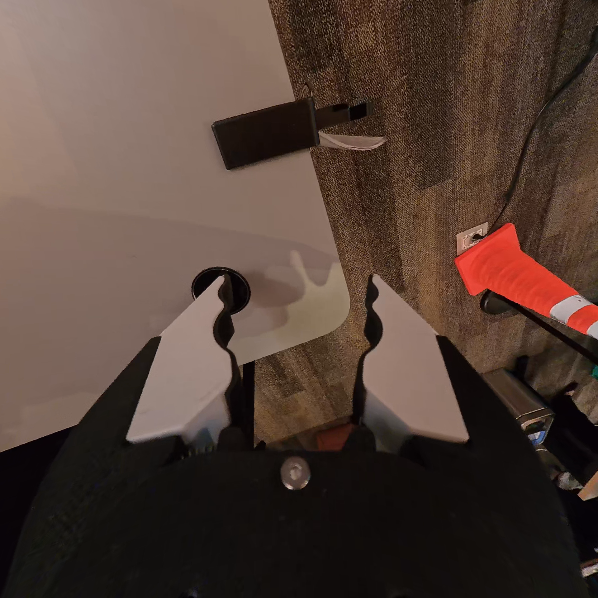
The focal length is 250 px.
true distance the carpet near (420, 162) to the surface at (591, 471): 2.164 m
the carpet near (420, 162) distance from viewpoint: 1.009 m
the surface at (26, 416) / the surface at (295, 109) distance: 0.261 m
dist the surface at (592, 99) to the surface at (24, 62): 1.674 m
the surface at (295, 109) camera distance: 0.107 m
point-to-point distance the surface at (360, 254)–the surface at (572, 405): 2.254 m
nearer item, the surface at (591, 471) vs the surface at (572, 405): the surface at (591, 471)
